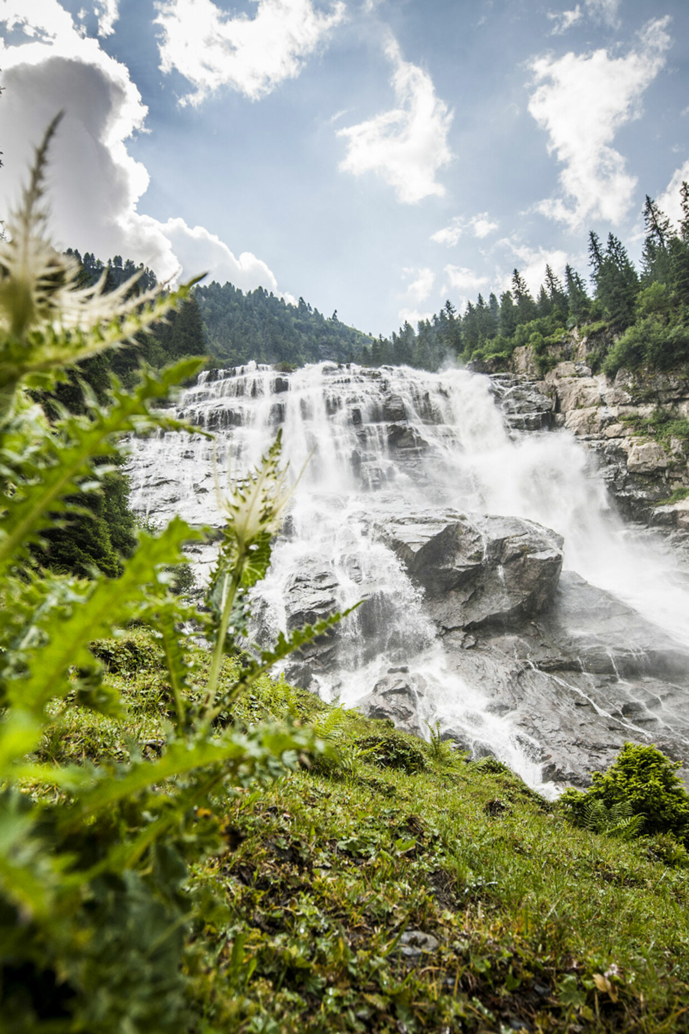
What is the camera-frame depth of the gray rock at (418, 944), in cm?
206.2
